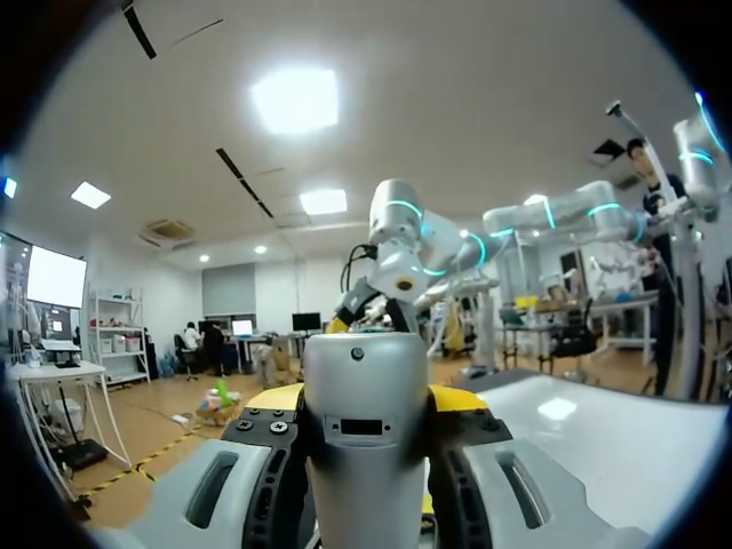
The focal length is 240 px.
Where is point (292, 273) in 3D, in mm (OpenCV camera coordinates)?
(-1719, -194, 5067)

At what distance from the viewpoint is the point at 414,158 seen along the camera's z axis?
242.3 centimetres

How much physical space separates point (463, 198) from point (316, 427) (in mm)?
3865

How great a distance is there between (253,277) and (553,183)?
19.706ft

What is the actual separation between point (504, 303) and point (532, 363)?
8.682ft

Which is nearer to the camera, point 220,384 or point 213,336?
point 220,384

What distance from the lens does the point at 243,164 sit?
2.067m

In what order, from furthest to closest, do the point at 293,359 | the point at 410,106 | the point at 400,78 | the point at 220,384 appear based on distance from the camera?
1. the point at 293,359
2. the point at 220,384
3. the point at 410,106
4. the point at 400,78

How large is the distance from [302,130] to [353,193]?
136.5cm

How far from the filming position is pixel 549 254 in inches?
187.83

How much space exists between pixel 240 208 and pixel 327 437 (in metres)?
3.565

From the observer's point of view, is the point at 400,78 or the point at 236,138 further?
the point at 236,138

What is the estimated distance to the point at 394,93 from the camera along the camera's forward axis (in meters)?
1.488

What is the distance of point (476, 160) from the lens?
2.432 meters

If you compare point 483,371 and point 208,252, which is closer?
point 483,371

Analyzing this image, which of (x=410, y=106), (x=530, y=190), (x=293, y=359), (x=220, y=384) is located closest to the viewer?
(x=410, y=106)

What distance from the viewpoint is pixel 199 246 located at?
11.986ft

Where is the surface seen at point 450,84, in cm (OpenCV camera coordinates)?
(61.9, -157.1, 135.8)

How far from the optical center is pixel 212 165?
75.29 inches

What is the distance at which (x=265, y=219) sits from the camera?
340.0 centimetres

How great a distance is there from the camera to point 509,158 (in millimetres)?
2309

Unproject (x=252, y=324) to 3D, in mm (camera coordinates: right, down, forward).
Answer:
(-2577, 894, 4744)

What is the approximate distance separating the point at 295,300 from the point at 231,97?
166.65 inches
